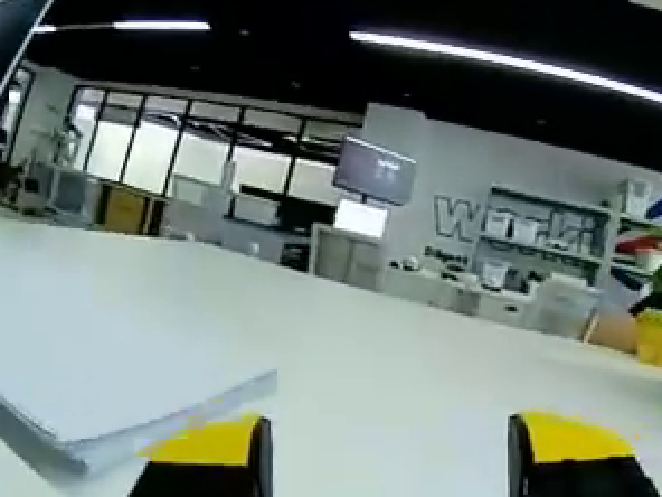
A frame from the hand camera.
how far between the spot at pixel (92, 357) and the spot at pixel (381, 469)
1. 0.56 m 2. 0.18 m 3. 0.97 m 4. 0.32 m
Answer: 2
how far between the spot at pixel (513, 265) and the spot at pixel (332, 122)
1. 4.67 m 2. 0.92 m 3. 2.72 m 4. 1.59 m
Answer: 3
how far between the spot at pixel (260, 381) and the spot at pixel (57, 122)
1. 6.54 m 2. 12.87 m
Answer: 1
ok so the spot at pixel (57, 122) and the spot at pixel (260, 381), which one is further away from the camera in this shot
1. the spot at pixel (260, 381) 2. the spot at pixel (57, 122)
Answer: 2
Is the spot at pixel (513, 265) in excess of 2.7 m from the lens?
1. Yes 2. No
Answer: 1
